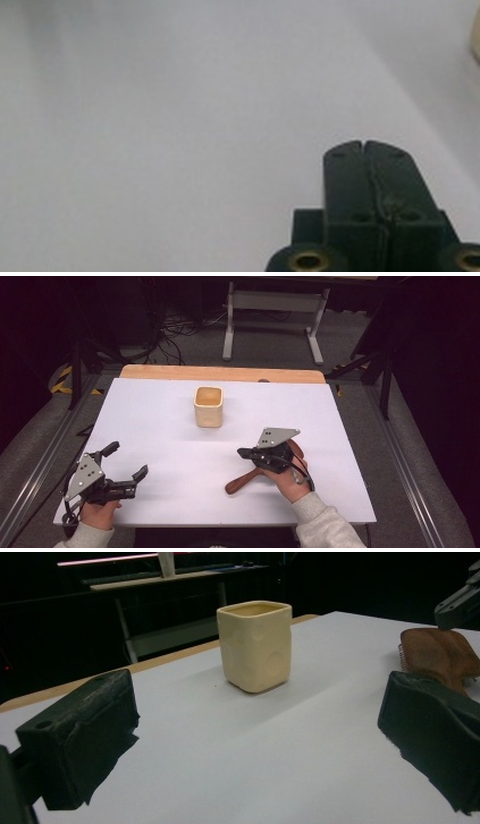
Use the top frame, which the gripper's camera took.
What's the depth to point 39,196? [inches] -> 9.2 in.
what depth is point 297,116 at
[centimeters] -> 25.3 cm.
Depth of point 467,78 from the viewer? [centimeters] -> 26.3 cm.
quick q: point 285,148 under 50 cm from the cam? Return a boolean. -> True
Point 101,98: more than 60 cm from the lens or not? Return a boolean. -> False
